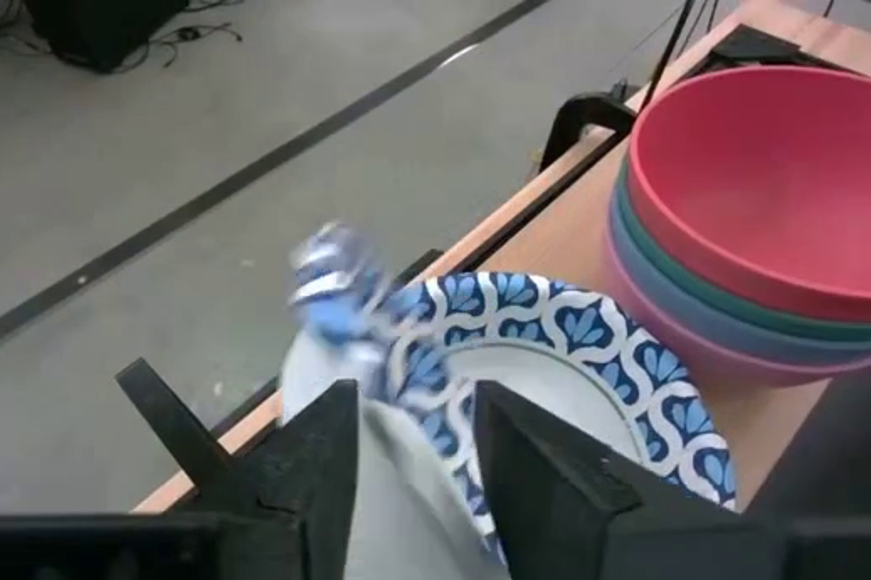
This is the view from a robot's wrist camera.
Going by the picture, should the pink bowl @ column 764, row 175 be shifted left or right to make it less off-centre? left
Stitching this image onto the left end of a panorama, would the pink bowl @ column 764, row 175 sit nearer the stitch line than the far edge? yes
